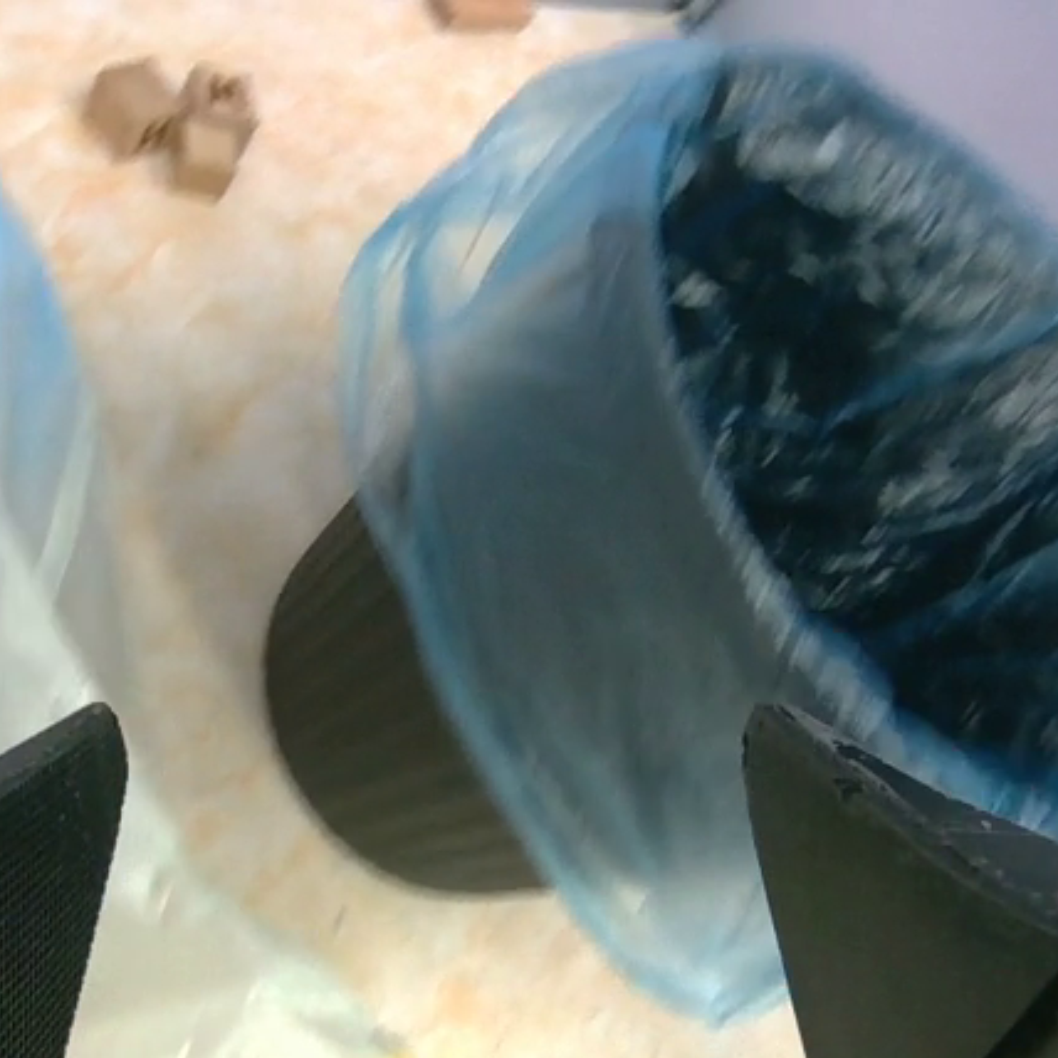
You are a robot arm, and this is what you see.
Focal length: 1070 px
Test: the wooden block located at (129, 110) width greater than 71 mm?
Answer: nope
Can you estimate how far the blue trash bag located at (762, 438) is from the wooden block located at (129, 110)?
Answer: 326 mm or so.
